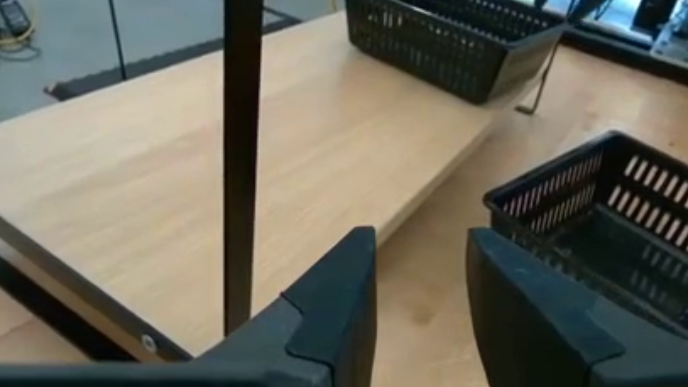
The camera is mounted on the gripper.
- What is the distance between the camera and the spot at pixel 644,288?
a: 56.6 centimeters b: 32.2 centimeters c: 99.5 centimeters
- b: 32.2 centimeters
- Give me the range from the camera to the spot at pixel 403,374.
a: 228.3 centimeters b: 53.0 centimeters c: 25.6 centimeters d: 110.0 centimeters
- c: 25.6 centimeters
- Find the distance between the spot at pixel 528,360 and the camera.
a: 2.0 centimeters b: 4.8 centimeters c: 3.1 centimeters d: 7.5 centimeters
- d: 7.5 centimeters
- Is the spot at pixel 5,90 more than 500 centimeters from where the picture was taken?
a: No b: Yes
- a: No
